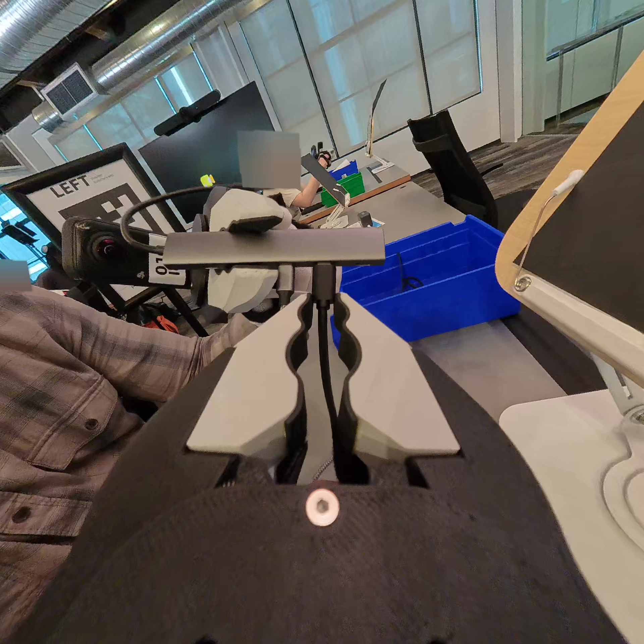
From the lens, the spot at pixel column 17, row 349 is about 12.2 in away.
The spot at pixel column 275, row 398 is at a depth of 3.0 in.
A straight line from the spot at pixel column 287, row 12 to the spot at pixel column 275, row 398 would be 218.8 in long.
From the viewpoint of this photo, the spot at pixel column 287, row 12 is 144.3 in away.
